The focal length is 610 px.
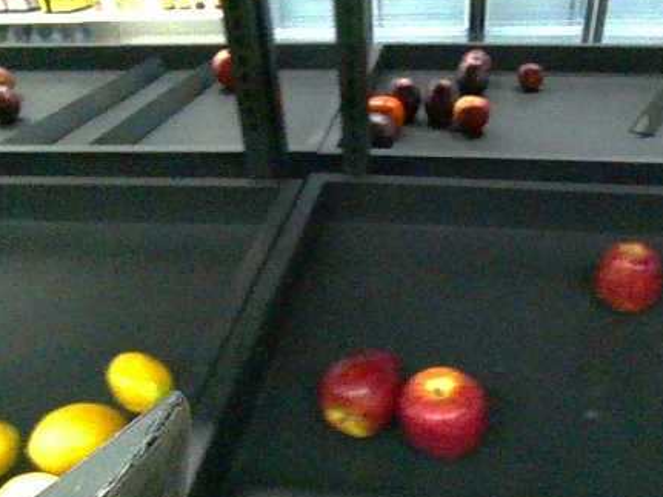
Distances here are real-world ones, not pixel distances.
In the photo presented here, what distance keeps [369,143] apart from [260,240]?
248 mm

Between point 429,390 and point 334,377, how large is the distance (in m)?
0.099

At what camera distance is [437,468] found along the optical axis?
22.52 inches

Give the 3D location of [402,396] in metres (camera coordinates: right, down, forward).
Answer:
(0.070, 0.146, 0.597)

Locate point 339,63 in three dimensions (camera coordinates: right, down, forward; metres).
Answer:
(0.013, -0.265, 0.898)

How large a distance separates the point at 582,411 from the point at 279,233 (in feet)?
1.471

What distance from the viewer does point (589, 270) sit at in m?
0.838

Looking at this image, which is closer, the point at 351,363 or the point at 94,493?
the point at 94,493

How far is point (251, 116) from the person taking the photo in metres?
0.945

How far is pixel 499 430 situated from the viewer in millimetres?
606

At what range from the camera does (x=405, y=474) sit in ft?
1.864

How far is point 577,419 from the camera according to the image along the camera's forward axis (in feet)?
2.001

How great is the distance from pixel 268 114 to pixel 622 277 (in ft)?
1.819

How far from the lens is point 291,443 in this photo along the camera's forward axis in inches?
24.11

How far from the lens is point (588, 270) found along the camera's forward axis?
838 mm

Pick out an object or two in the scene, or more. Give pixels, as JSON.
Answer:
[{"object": "yellow fruits", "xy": [68, 437]}]
